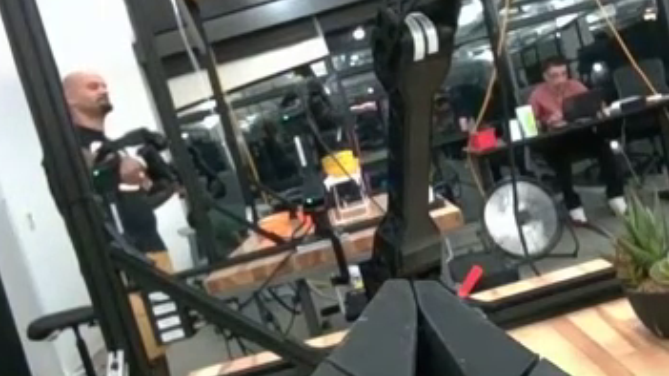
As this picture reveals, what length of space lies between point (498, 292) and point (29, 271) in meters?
3.41

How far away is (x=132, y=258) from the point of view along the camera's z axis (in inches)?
31.26

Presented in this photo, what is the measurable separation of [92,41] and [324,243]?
7.852 feet

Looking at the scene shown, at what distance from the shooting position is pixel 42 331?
341.1 centimetres

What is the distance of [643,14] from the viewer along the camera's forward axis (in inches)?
168.89

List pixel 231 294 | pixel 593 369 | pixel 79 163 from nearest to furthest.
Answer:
pixel 593 369 < pixel 79 163 < pixel 231 294

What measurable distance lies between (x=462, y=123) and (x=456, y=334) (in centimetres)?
440.8

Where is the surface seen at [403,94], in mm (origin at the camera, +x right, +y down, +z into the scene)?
(72, -97, 652)

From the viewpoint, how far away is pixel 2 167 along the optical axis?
3681mm

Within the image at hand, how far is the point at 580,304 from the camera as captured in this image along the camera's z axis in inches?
30.52

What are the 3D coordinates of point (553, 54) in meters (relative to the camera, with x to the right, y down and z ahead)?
(1.541, -0.935, 4.326)

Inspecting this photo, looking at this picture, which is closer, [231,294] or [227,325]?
[227,325]

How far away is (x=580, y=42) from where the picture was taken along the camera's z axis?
4315 millimetres

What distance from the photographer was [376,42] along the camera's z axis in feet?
2.12

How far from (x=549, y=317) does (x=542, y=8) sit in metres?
4.00

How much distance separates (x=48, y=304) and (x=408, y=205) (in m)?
3.51

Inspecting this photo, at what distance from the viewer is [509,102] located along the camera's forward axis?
4342 millimetres

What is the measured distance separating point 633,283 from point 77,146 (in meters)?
0.67

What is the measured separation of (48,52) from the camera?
2.565 ft

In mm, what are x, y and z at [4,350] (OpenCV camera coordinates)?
(-1841, 909, 3525)

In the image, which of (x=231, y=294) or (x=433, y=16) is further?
(x=231, y=294)

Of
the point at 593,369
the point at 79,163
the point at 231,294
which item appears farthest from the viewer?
the point at 231,294
